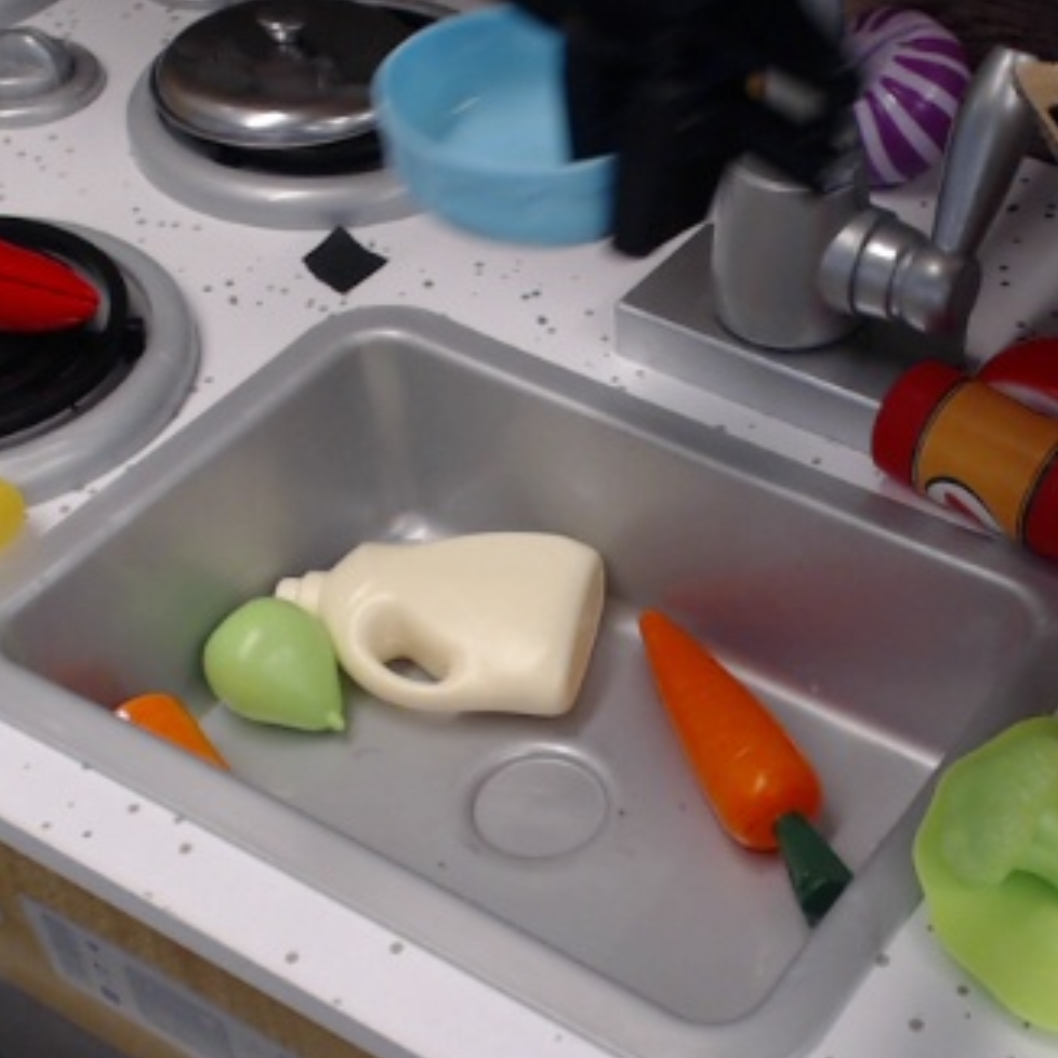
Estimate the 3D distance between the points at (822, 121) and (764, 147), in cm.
1.7
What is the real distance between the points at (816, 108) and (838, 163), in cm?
1.6
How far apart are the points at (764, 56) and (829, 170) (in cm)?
2.8
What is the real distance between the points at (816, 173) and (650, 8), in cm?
4.8
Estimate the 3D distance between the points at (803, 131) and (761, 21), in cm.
2.4
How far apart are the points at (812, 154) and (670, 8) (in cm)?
4.1
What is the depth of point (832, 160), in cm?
41.4
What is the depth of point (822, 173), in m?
0.414
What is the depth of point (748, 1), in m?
0.411
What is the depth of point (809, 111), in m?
0.406
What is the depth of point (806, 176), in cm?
41.3
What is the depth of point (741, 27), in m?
0.405
